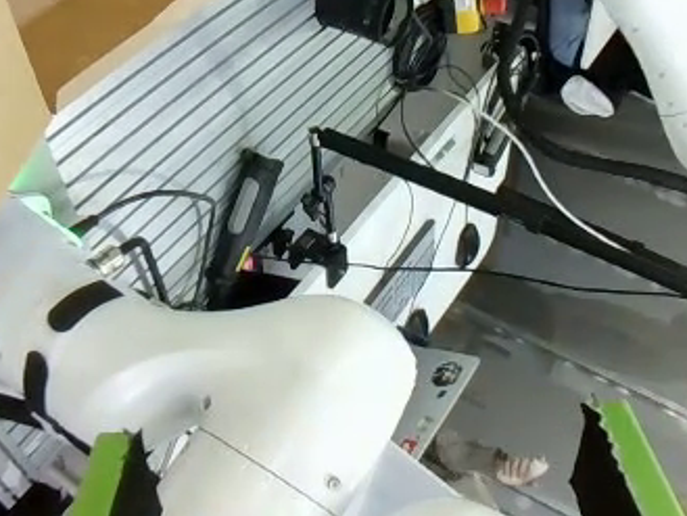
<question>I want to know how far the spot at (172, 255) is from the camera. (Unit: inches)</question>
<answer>Estimated at 34.7 inches.</answer>
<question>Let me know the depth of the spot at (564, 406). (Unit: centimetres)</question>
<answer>It's about 282.9 centimetres away.</answer>
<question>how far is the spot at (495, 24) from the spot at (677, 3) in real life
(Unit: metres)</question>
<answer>roughly 0.436 metres</answer>
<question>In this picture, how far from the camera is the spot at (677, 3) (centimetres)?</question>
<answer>Around 82.1 centimetres.</answer>
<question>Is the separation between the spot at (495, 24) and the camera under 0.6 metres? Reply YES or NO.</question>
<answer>NO.</answer>
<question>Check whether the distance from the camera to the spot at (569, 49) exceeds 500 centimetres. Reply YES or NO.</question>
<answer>NO.</answer>
